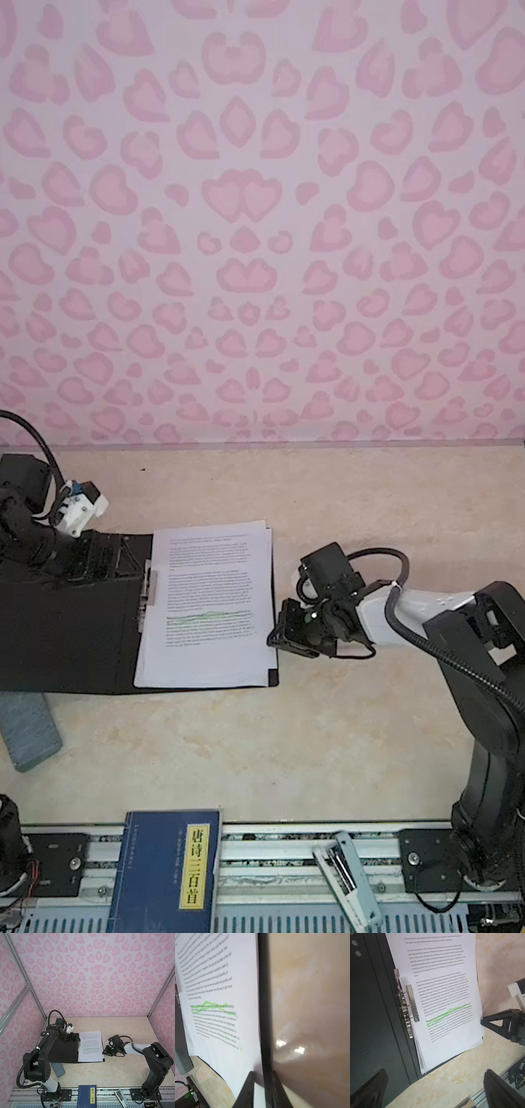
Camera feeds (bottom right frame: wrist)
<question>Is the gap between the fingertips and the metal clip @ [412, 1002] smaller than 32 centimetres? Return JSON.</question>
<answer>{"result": true}</answer>
